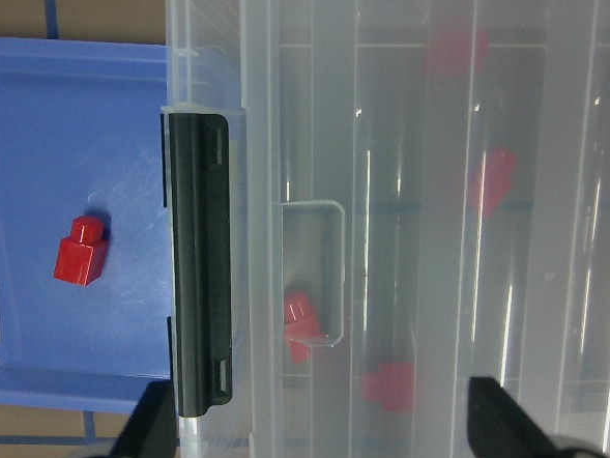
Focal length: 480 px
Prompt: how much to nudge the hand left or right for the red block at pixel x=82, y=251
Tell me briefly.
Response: About 18.9 centimeters to the left.

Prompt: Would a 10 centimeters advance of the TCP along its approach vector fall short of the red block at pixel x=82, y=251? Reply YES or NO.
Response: YES.

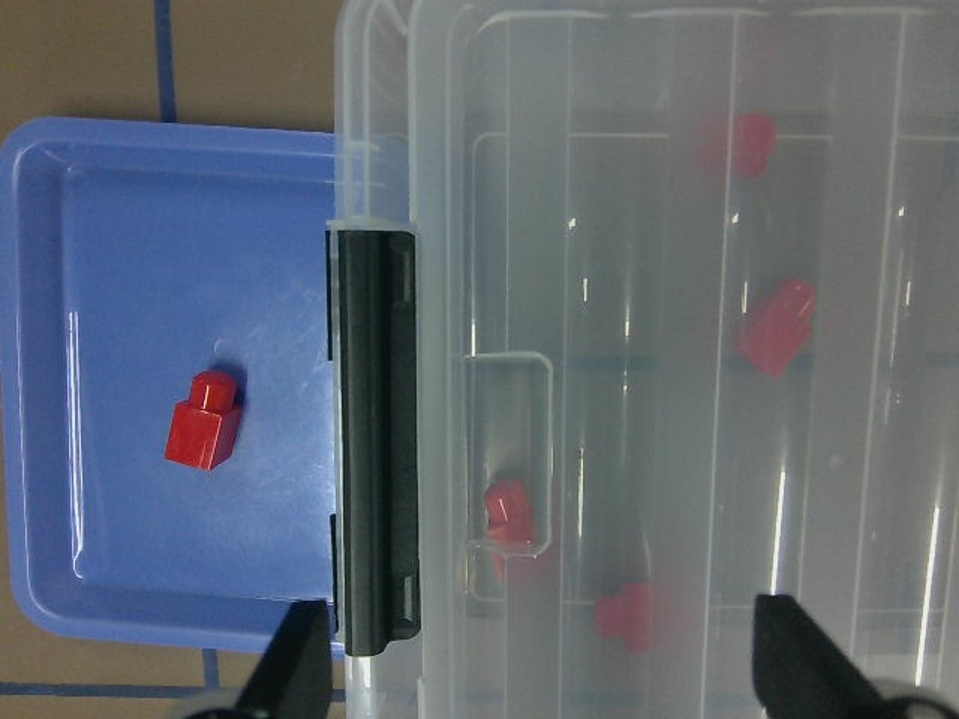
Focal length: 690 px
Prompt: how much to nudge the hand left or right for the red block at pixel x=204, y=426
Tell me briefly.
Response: About 18.6 centimeters to the left.

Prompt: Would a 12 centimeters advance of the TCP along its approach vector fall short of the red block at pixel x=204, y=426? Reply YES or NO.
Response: YES.

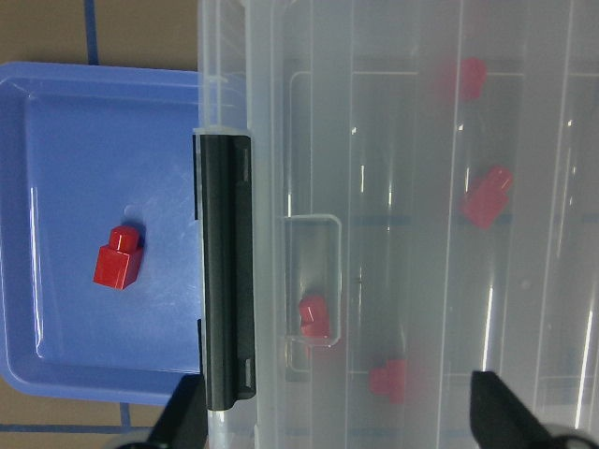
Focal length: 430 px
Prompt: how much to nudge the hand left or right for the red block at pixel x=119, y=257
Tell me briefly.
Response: About 19.0 centimeters to the left.

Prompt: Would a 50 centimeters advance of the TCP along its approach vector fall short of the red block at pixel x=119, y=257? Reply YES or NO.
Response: NO.

